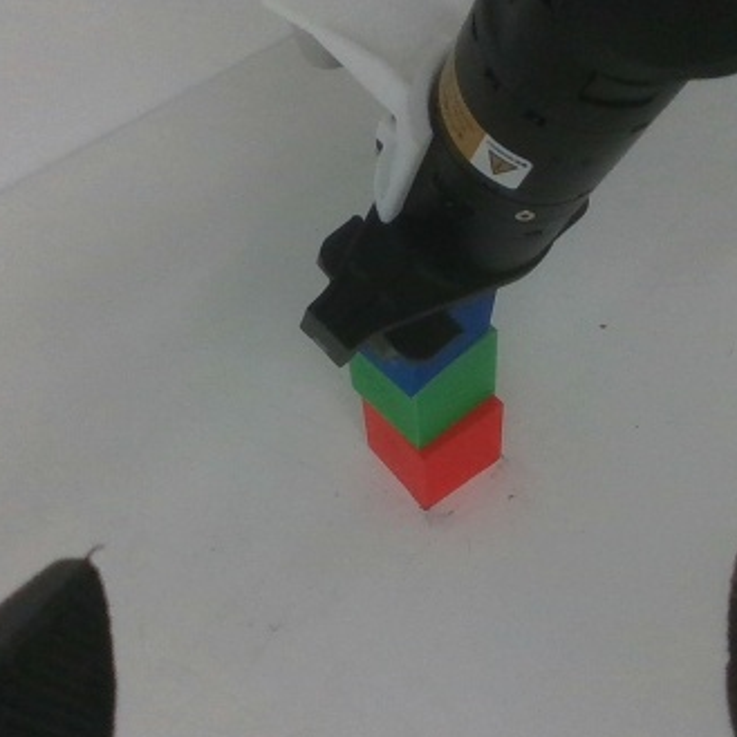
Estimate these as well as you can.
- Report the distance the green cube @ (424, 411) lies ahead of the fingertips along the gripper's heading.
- 12.3in
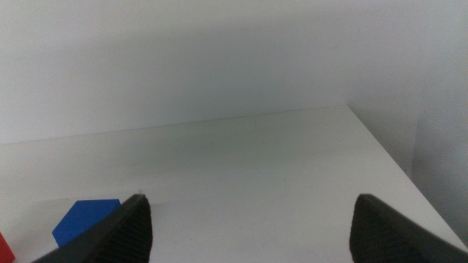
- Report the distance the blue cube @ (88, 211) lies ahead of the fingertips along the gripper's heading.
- 7.8in
